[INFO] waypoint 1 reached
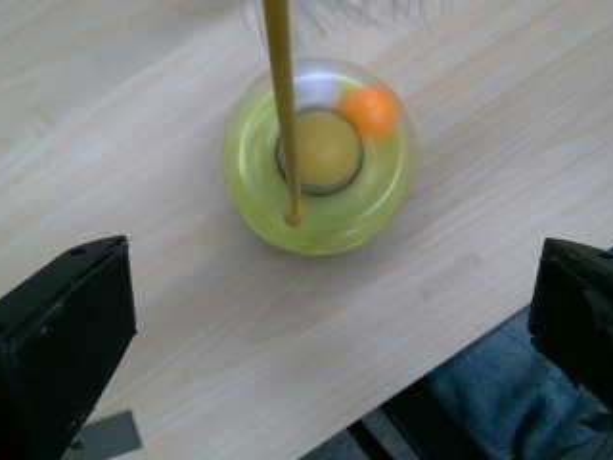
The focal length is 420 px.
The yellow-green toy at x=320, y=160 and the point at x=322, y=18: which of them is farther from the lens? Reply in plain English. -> When the yellow-green toy at x=320, y=160 and the point at x=322, y=18 are compared by camera distance, the farther is the point at x=322, y=18.
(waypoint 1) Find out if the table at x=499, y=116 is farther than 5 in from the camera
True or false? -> true
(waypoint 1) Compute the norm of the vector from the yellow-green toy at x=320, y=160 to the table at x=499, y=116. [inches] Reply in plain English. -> The straight-line distance between the yellow-green toy at x=320, y=160 and the table at x=499, y=116 is 5.1 in.
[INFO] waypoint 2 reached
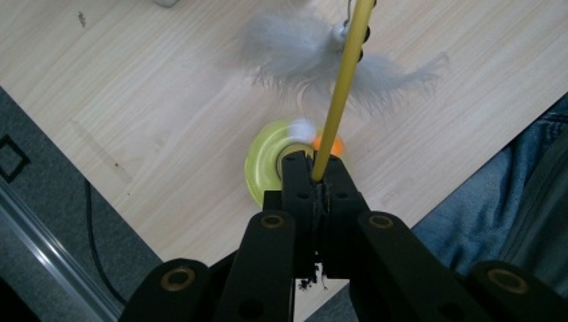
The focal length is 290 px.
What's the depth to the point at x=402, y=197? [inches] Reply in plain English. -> The point at x=402, y=197 sits 11.3 in from the camera.
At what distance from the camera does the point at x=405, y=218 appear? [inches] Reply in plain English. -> Along the camera's viewing axis, the point at x=405, y=218 is 11.3 in out.
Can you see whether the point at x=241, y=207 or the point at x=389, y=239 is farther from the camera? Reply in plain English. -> Of the point at x=241, y=207 and the point at x=389, y=239, the more remote from the camera is the point at x=241, y=207.
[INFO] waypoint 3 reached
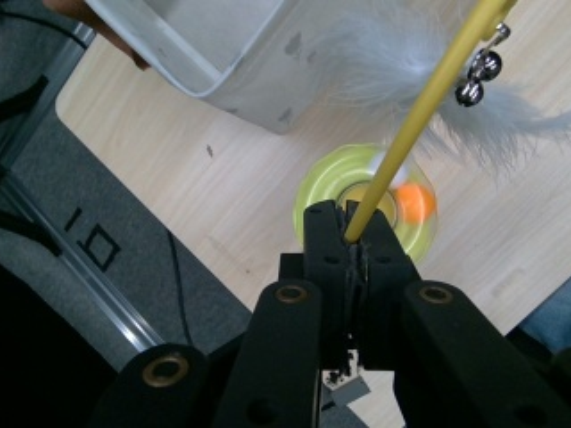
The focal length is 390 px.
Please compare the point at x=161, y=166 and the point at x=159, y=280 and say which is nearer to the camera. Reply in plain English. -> For the point at x=161, y=166 versus the point at x=159, y=280, closer to the camera is the point at x=161, y=166.
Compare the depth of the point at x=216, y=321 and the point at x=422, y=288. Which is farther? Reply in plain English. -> When the point at x=216, y=321 and the point at x=422, y=288 are compared by camera distance, the farther is the point at x=216, y=321.
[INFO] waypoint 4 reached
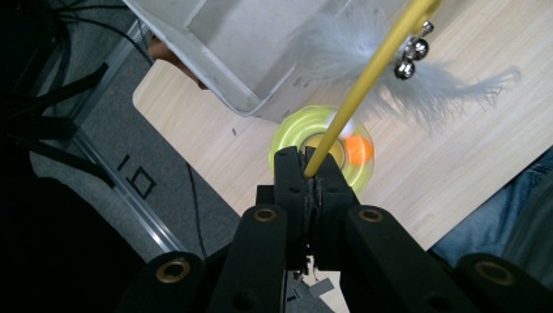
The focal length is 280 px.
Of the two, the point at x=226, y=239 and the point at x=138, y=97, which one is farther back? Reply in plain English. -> Ranking the point at x=226, y=239 and the point at x=138, y=97 by depth, the farther comes out as the point at x=226, y=239.
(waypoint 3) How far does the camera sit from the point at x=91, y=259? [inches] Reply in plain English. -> The z-distance from the camera to the point at x=91, y=259 is 51.3 in.
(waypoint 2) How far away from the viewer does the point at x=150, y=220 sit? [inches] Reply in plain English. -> The range from the camera to the point at x=150, y=220 is 11.8 in.
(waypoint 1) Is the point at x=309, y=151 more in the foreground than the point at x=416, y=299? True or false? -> true
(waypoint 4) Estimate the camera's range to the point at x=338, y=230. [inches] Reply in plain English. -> From where the picture was taken, the point at x=338, y=230 is about 3.4 in away.
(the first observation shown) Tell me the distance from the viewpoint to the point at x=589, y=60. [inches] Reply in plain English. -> From where the picture was taken, the point at x=589, y=60 is about 9.7 in away.
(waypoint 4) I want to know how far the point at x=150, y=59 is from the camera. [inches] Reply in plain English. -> Measured from the camera, the point at x=150, y=59 is 49.8 in away.
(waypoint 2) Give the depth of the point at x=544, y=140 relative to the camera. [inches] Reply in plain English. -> The estimated depth of the point at x=544, y=140 from the camera is 12.4 in.
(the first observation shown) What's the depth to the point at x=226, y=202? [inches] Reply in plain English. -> The camera sees the point at x=226, y=202 at a depth of 9.1 in.
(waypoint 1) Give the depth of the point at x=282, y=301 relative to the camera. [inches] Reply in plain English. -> The point at x=282, y=301 lies at roughly 9.0 in from the camera.
